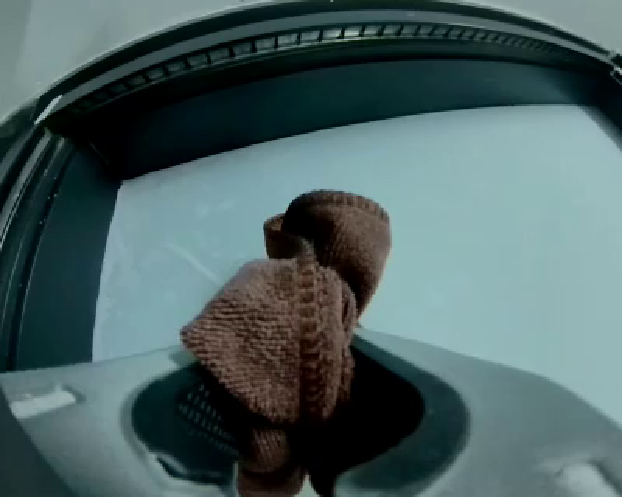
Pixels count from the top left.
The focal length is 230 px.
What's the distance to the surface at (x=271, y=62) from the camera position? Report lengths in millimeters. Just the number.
126

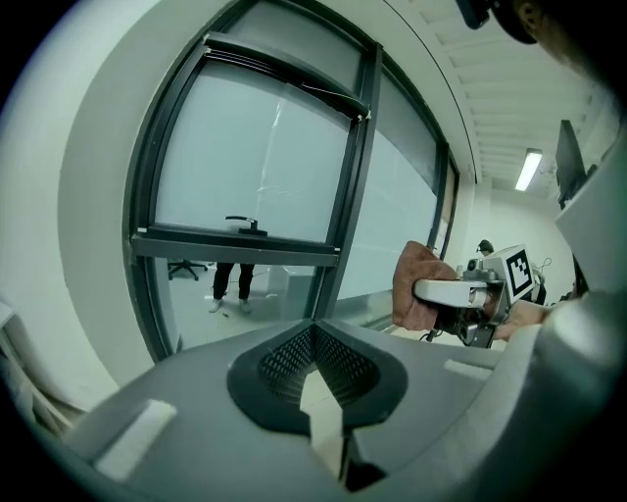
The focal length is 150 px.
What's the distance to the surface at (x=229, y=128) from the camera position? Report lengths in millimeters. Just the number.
442

